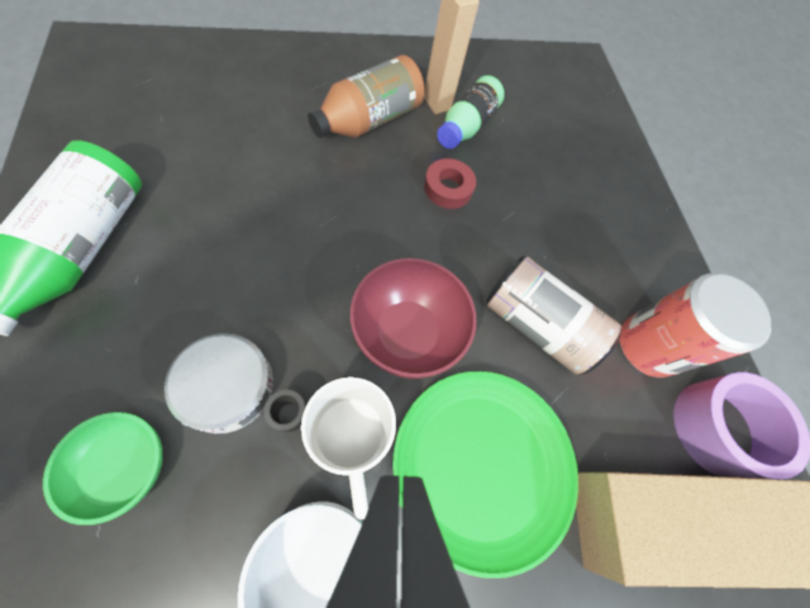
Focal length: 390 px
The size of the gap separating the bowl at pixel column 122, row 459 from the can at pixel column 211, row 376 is 0.020 meters.
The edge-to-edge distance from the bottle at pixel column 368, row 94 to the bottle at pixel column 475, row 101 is 0.037 meters.
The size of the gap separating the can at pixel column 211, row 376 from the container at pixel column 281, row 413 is 0.008 meters.
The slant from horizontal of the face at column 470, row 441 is 0°.
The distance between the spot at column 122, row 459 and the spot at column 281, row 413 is 0.133 meters.
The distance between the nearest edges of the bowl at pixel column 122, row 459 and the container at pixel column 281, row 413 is 0.087 meters.
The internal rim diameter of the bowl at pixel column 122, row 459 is 0.076 meters.
